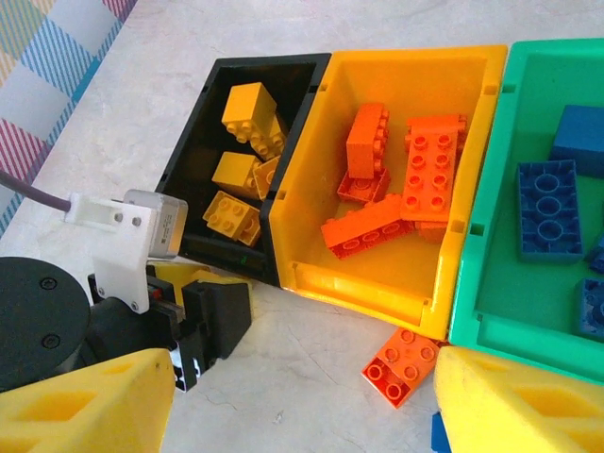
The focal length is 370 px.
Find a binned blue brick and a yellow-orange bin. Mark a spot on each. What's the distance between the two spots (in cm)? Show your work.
Binned blue brick: pixel (548, 216), depth ≈ 22.8 cm
Yellow-orange bin: pixel (445, 75), depth ≈ 25.1 cm
Offset across the image ≈ 11.1 cm
Depth offset = 25.1 - 22.8 = 2.3 cm
Distance = sqrt(offset across the image^2 + depth offset^2) = sqrt(11.1^2 + 2.3^2) = 11.3 cm
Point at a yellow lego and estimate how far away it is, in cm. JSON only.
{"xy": [233, 176], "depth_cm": 33.9}
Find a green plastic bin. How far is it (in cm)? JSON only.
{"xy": [516, 309], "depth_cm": 23.6}
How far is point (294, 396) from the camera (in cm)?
28.1
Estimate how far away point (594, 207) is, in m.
0.24
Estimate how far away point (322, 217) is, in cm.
29.3
